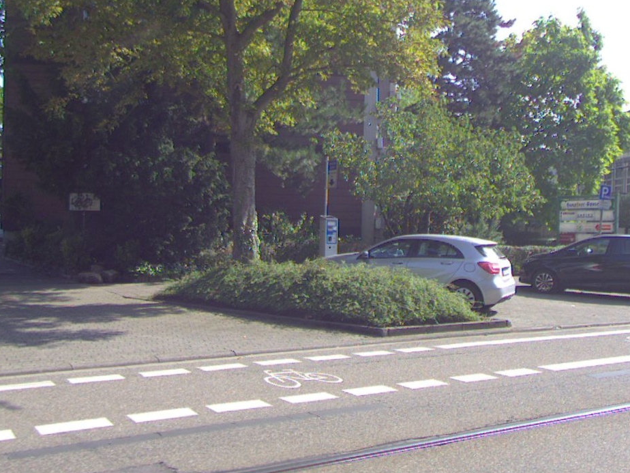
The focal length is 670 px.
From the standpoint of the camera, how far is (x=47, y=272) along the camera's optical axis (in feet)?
56.3

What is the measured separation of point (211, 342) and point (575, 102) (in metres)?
27.9

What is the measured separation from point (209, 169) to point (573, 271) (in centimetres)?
949

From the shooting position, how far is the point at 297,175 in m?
20.8

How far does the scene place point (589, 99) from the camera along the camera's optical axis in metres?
33.2

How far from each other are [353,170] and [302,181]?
1.58m

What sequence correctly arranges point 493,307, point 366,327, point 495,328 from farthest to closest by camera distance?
1. point 493,307
2. point 495,328
3. point 366,327

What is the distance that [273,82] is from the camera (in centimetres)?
1319

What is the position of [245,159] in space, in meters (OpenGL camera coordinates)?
(-1.35, 1.42, -12.83)

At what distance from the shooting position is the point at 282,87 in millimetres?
13134

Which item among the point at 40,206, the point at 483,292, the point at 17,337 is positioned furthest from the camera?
the point at 40,206

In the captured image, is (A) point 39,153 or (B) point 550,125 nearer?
(A) point 39,153

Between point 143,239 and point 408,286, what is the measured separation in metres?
8.06

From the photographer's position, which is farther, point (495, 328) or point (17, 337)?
point (495, 328)

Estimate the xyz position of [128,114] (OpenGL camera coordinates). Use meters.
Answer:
(-4.46, 2.80, -15.85)

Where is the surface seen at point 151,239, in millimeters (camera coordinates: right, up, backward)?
(-4006, -87, -16267)

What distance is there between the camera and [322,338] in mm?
9383

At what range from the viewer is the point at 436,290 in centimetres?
1099

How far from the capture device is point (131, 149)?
1510 cm

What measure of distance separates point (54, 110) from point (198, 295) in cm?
582

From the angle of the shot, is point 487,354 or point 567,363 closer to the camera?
point 567,363

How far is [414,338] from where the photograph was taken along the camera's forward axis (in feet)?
31.8

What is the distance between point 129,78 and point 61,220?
7408 mm
